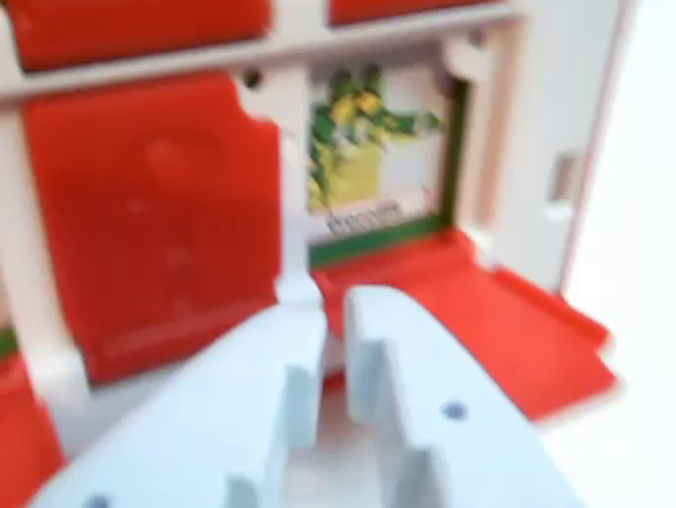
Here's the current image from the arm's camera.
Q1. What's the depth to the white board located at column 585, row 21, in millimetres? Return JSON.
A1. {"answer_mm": 93}

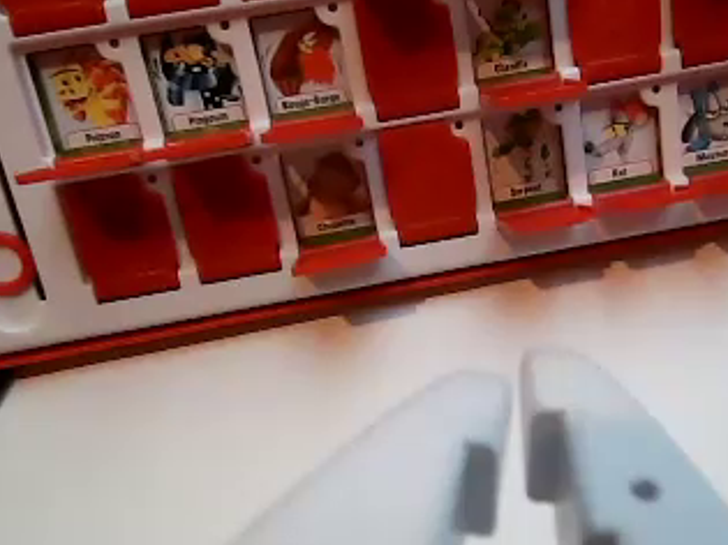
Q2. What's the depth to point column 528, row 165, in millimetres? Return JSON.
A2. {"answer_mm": 253}

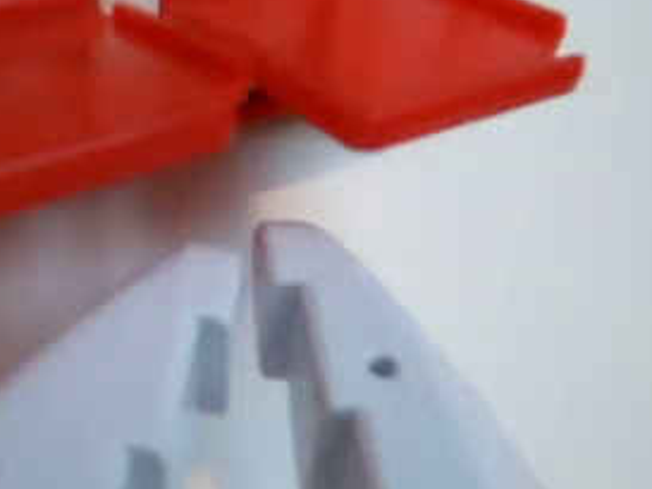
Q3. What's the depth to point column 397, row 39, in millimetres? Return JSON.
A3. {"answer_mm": 70}

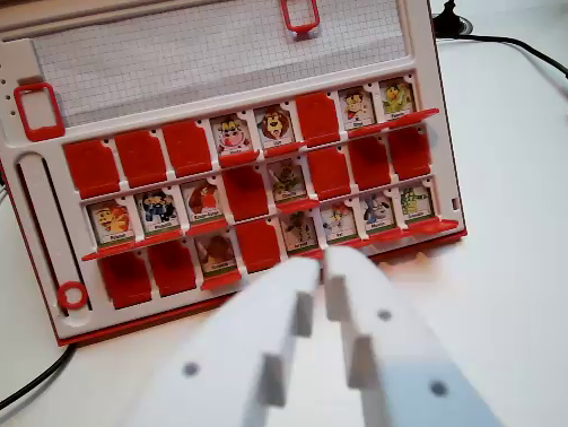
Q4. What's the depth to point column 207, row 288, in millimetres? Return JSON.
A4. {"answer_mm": 270}

